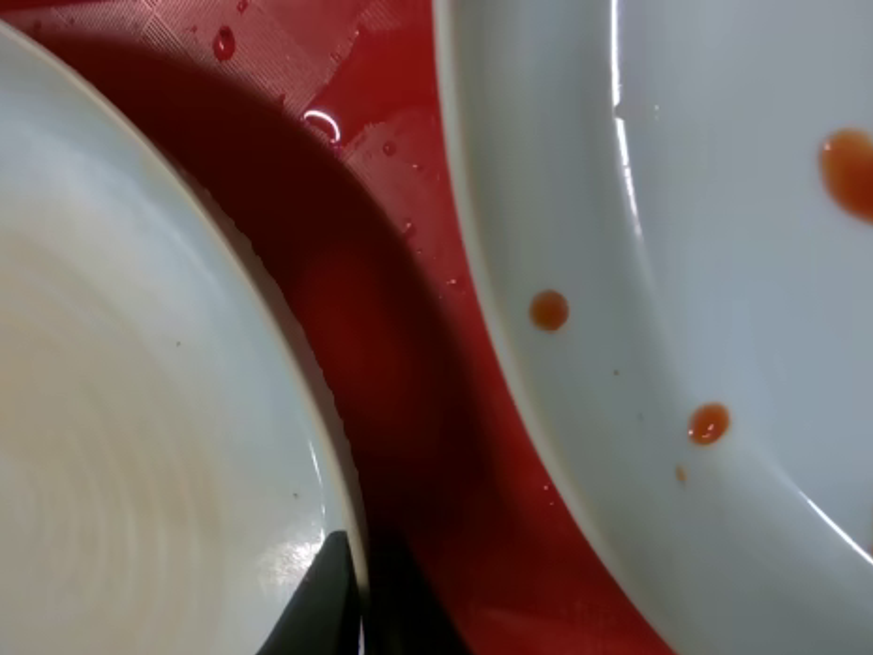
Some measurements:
### The plate at [644, 111]: how far above or below the gripper axis, as the wrist camera sees it? Use m. Roughly is fine.
Up: 0.07 meters.

### how far is the plate at [644, 111] off the gripper centerline, left or right? Use m. Roughly is fine.
Right: 0.03 meters.

